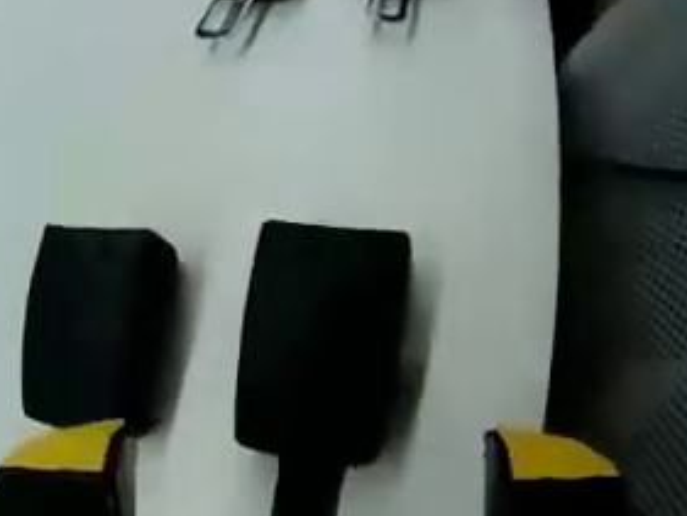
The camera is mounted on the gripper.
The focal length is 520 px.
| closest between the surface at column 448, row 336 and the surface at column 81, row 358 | The surface at column 81, row 358 |
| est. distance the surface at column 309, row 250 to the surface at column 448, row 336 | 60 mm |
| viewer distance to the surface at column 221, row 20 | 244 mm |
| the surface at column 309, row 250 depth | 160 mm |
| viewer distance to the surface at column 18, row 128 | 229 mm |
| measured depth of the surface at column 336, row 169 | 207 mm |
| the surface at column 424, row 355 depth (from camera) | 178 mm |
